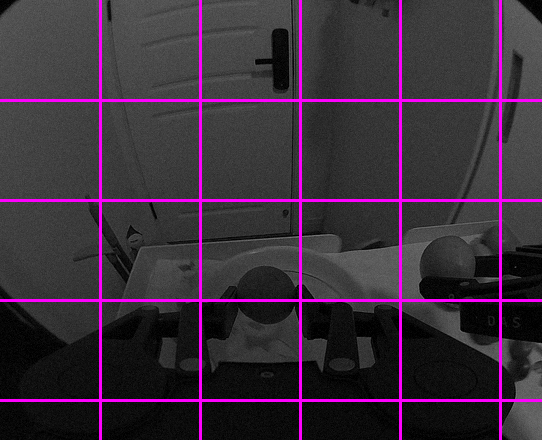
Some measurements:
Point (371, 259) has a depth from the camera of 13.1 inches.
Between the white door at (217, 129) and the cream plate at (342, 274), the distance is 37.8 inches.
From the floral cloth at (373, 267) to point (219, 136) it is 37.4 inches.
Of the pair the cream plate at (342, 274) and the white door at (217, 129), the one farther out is the white door.
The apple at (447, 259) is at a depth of 6.0 inches.
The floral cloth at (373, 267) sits 12.7 inches from the camera.
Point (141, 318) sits 3.4 inches from the camera.
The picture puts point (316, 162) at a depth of 47.0 inches.
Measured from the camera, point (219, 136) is 41.6 inches away.
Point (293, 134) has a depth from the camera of 42.6 inches.
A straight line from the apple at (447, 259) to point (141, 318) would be 7.7 inches long.
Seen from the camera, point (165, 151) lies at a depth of 42.2 inches.
